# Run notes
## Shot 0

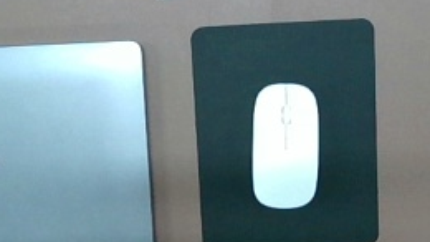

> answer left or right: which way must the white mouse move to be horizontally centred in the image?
left
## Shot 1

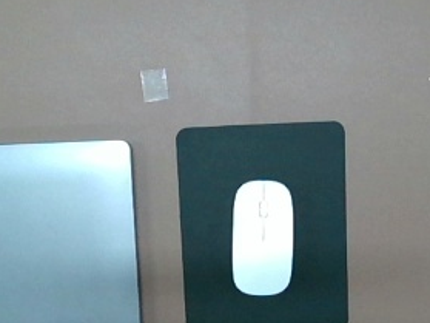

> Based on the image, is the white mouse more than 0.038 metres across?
yes
